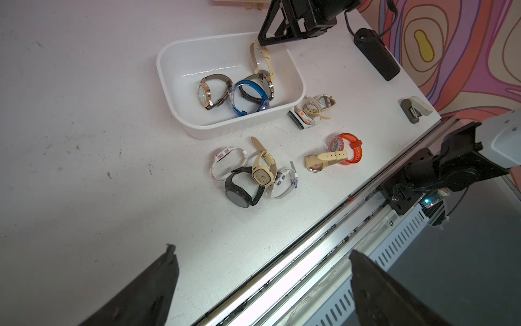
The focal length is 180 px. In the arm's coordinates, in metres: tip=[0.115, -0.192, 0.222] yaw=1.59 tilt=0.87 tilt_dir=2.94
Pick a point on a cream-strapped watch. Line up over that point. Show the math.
Cream-strapped watch: pixel (321, 161)
Where the gripper would land: (227, 245)
Offset right in the image ≈ 0.162 m
Offset up in the image ≈ 0.134 m
Image right, in the arm's axes = (cos(yaw), sin(yaw)) = (cos(1.59), sin(1.59)) = (-0.019, 1.000)
Image up, in the arm's axes = (-sin(yaw), cos(yaw)) = (-1.000, -0.019)
Move = offset right * image right + offset up * image up = 0.162 * (-0.019, 1.000) + 0.134 * (-1.000, -0.019) = (-0.137, 0.159) m
Goal = tip + move = (0.115, -0.192) + (-0.137, 0.159) = (-0.022, -0.033) m
Distance to move = sqrt((-0.137)^2 + 0.159^2) = 0.210 m
Already lined up (within 0.02 m)? 0.210 >= 0.02, so no
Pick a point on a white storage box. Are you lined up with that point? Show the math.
White storage box: pixel (188, 59)
Where the gripper would land: (227, 245)
Offset right in the image ≈ -0.091 m
Offset up in the image ≈ 0.300 m
Image right, in the arm's axes = (cos(yaw), sin(yaw)) = (cos(1.59), sin(1.59)) = (-0.019, 1.000)
Image up, in the arm's axes = (-sin(yaw), cos(yaw)) = (-1.000, -0.019)
Move = offset right * image right + offset up * image up = -0.091 * (-0.019, 1.000) + 0.300 * (-1.000, -0.019) = (-0.298, -0.097) m
Goal = tip + move = (0.115, -0.192) + (-0.298, -0.097) = (-0.183, -0.289) m
Distance to move = sqrt((-0.298)^2 + (-0.097)^2) = 0.313 m
Lined up (within 0.02 m)? 0.313 >= 0.02, so no
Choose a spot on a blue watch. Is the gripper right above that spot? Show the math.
Blue watch: pixel (256, 86)
Where the gripper would land: (227, 245)
Offset right in the image ≈ 0.037 m
Offset up in the image ≈ 0.273 m
Image right, in the arm's axes = (cos(yaw), sin(yaw)) = (cos(1.59), sin(1.59)) = (-0.019, 1.000)
Image up, in the arm's axes = (-sin(yaw), cos(yaw)) = (-1.000, -0.019)
Move = offset right * image right + offset up * image up = 0.037 * (-0.019, 1.000) + 0.273 * (-1.000, -0.019) = (-0.274, 0.032) m
Goal = tip + move = (0.115, -0.192) + (-0.274, 0.032) = (-0.159, -0.160) m
Distance to move = sqrt((-0.274)^2 + 0.032^2) = 0.276 m
Lined up (within 0.02 m)? 0.276 >= 0.02, so no
